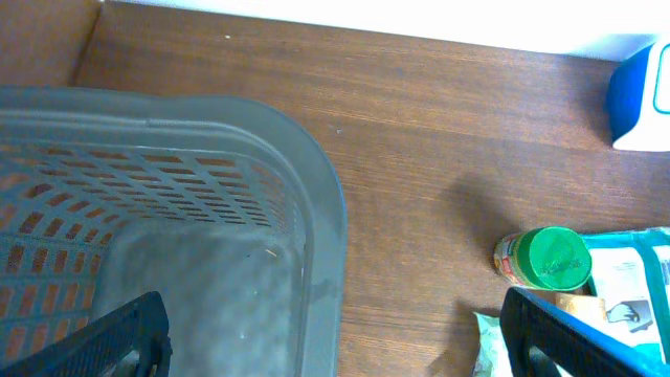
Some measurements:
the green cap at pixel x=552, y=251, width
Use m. 0.071 m
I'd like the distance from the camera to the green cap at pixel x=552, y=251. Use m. 0.354 m
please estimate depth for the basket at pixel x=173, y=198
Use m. 0.310 m
